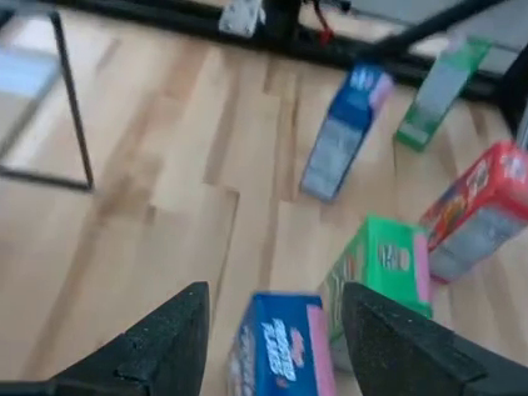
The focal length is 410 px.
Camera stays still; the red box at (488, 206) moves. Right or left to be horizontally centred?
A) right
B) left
B
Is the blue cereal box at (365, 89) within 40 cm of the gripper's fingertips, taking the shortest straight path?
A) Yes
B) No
A
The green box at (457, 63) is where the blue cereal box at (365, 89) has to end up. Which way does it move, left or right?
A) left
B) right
B
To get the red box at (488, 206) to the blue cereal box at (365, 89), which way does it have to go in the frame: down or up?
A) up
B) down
A
